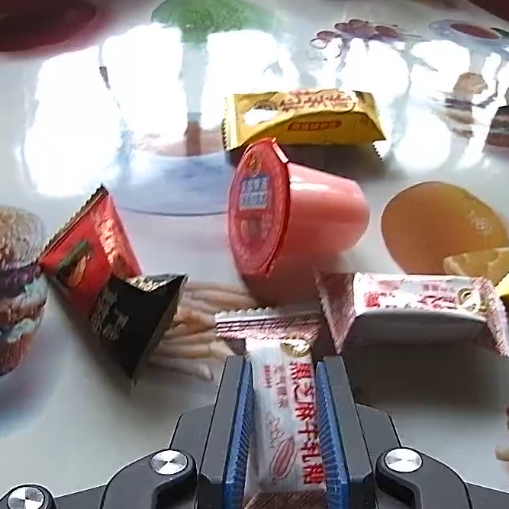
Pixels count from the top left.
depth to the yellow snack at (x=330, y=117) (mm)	206
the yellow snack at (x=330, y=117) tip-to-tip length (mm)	73
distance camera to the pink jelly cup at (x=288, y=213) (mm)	144
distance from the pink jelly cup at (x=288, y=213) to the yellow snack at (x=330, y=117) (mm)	82
